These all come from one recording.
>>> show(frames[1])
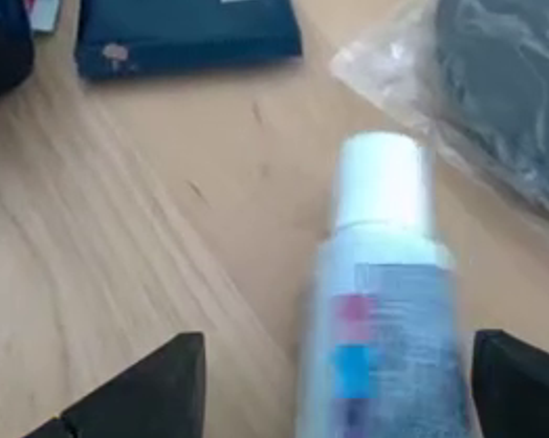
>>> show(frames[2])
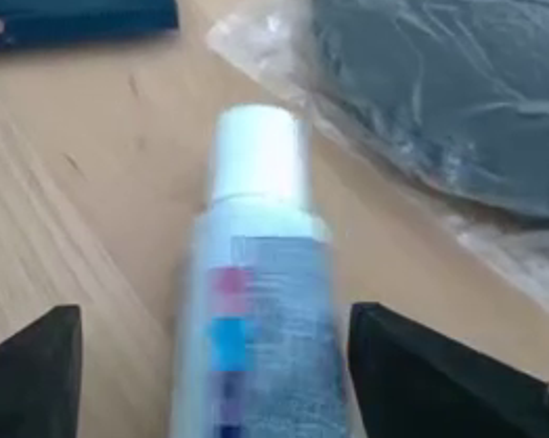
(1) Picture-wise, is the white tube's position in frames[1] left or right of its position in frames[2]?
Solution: Right
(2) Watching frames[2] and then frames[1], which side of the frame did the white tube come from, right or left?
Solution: Left
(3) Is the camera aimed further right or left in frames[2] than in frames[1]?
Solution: Right
